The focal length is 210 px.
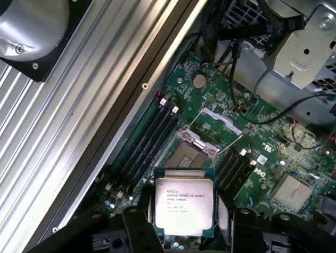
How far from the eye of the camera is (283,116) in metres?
0.312

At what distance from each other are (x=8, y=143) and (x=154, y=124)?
0.249m

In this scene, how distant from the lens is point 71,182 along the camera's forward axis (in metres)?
0.165

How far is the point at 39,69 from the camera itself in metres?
0.326

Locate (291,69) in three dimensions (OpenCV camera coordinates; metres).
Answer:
(0.134, -0.061, 0.226)

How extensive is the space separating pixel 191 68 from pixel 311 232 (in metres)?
0.260

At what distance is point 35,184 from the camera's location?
1.128 ft

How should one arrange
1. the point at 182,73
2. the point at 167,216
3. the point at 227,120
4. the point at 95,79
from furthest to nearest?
the point at 95,79, the point at 182,73, the point at 227,120, the point at 167,216

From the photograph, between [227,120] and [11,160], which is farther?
[11,160]

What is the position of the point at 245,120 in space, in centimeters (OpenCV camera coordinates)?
(11.5, -0.8, 31.3)

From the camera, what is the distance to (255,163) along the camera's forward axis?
29.5cm

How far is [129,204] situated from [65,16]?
0.987ft

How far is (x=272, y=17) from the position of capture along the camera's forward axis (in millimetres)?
217

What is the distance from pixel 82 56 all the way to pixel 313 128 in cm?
38.3

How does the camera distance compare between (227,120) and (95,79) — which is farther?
(95,79)

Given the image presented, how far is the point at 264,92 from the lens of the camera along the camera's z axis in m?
0.324

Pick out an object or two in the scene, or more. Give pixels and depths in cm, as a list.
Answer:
- open socket [187, 157]: 31.2 cm

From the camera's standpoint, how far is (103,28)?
331 mm
